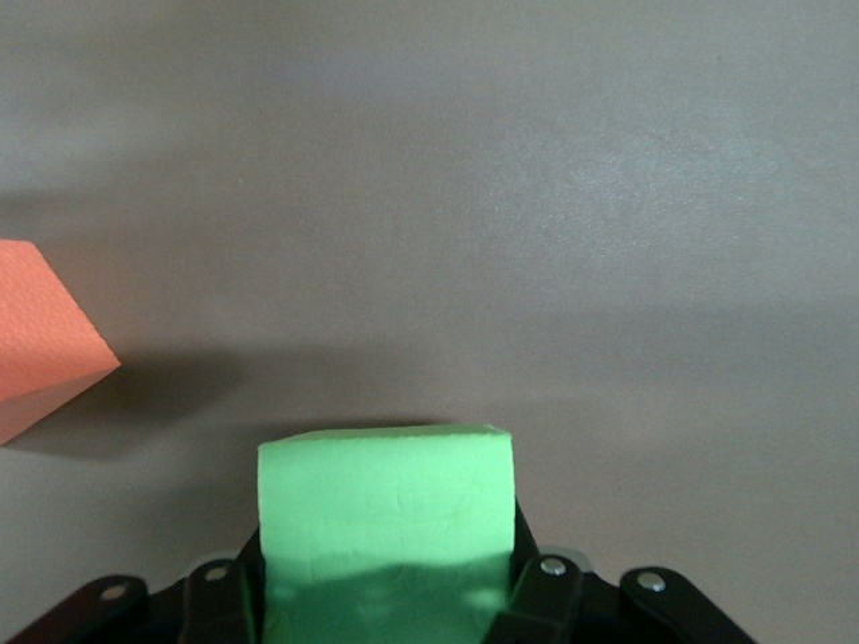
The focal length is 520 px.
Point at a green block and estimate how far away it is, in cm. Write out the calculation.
Pixel: (385, 523)
Opposite edges: (261, 534), (513, 534)
Size in pixels = 513 − 261 = 252 px
Real size ≈ 5.7 cm
Depth = focal length × real size / size in pixels = 520 × 5.7 / 252 = 11.8 cm
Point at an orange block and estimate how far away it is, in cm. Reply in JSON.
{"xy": [55, 354], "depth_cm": 17.7}
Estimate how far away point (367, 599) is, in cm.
11.4
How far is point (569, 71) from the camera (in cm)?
20.0
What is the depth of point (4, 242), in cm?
18.8
